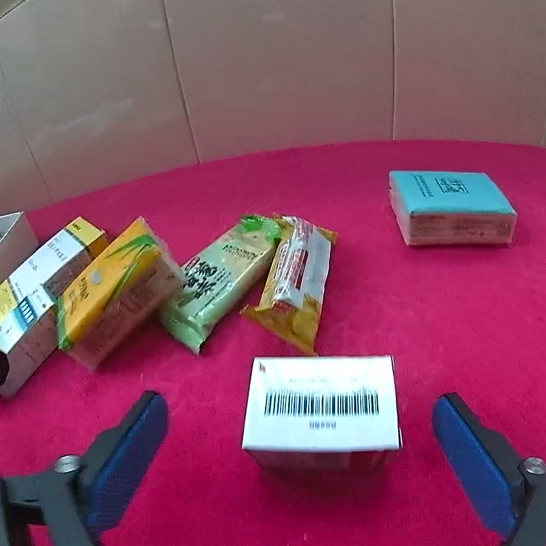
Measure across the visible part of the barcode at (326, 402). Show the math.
Physical size ≈ 3.6 cm
Endpoints: (265, 402), (378, 402)
Apparent size = 378 − 265 = 113 px
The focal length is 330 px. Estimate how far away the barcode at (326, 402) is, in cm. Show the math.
Depth = focal length × physical size / apparent size = 330 × 3.6 / 113 = 10.5 cm
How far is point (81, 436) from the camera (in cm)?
13.0
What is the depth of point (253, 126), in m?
0.286
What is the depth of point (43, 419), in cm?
13.5
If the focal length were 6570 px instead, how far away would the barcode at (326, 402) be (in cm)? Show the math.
Depth = focal length × physical size / apparent size = 6570 × 3.6 / 113 = 209.3 cm
